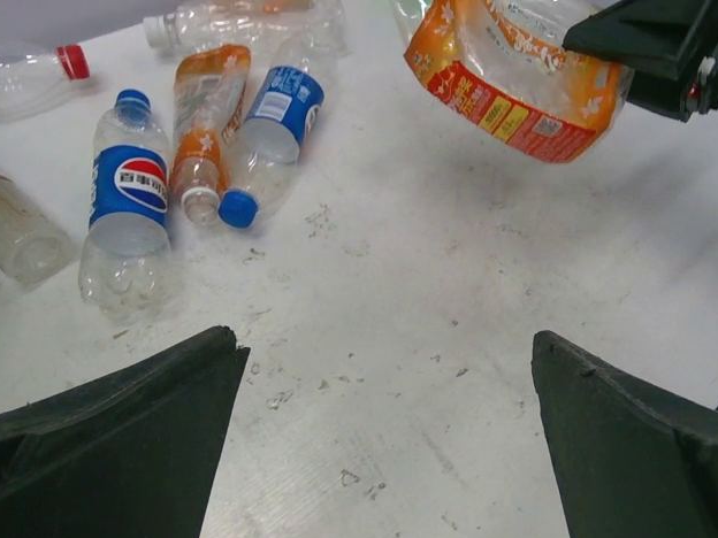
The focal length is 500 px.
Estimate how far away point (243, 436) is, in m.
0.368
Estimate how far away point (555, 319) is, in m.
0.446
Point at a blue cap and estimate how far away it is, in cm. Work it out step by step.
Pixel: (238, 204)
Endpoints: (221, 201), (254, 216)
Apparent span = √((254 − 221)² + (216 − 201)²) = 36 px
Actual span ≈ 3.0 cm
Depth = focal length × actual span ÷ apparent span = 500 × 3.0 ÷ 36 = 41.7 cm
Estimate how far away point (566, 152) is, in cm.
34.3
